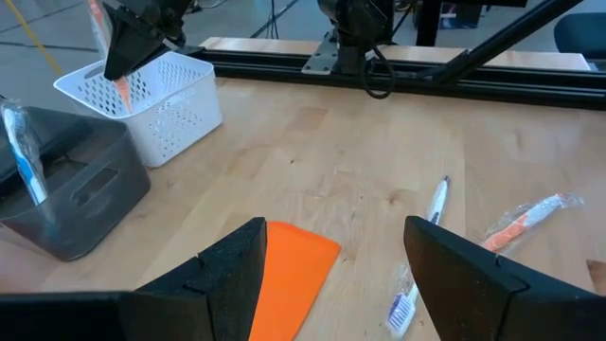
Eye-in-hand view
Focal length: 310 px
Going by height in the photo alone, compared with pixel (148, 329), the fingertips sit higher.
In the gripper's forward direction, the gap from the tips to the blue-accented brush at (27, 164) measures 22.8 cm.
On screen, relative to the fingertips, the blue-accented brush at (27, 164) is higher.
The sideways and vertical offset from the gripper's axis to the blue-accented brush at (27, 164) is 32.5 cm to the left and 5.2 cm down.
